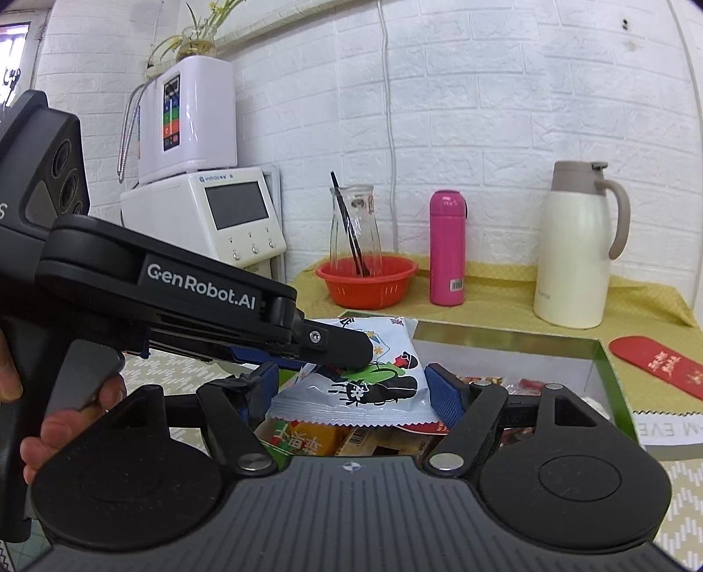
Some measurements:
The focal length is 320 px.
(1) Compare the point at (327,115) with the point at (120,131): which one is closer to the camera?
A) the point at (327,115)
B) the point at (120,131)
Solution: A) the point at (327,115)
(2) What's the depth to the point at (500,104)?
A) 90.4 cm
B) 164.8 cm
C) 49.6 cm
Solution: C) 49.6 cm
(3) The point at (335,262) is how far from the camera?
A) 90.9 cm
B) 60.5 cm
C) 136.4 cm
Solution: B) 60.5 cm
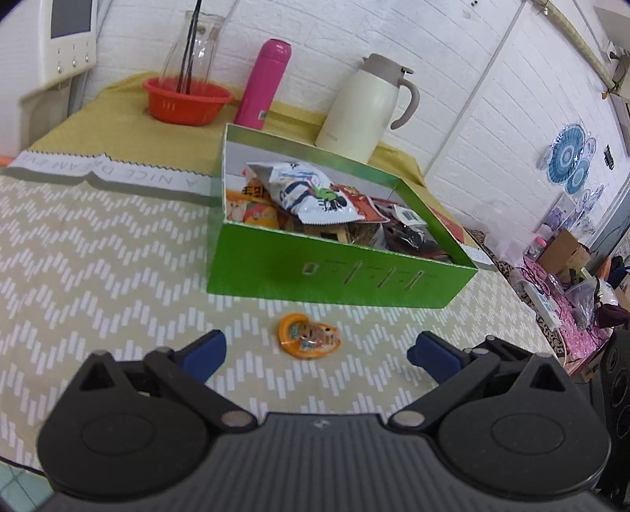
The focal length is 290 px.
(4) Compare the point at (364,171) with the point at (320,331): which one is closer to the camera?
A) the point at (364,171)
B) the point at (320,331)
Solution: B) the point at (320,331)
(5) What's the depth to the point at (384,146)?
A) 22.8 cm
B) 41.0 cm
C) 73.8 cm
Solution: C) 73.8 cm
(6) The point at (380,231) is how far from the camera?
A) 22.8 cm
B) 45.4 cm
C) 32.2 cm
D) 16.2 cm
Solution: C) 32.2 cm
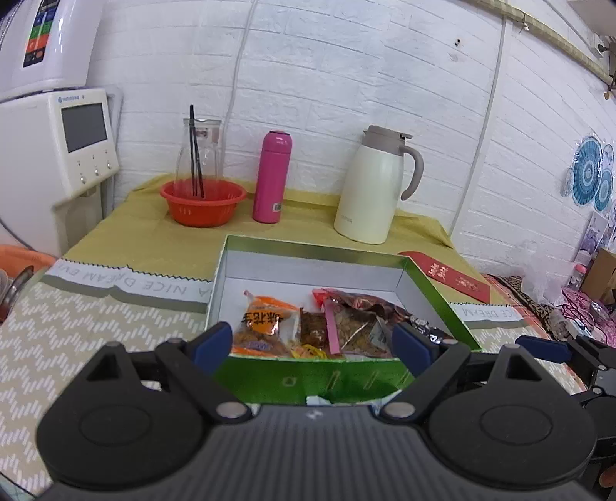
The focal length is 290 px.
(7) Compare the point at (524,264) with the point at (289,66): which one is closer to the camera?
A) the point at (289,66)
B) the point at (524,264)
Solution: A) the point at (289,66)
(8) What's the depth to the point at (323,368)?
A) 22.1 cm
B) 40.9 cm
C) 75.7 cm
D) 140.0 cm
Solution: A) 22.1 cm
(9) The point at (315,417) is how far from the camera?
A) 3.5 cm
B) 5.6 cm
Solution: B) 5.6 cm
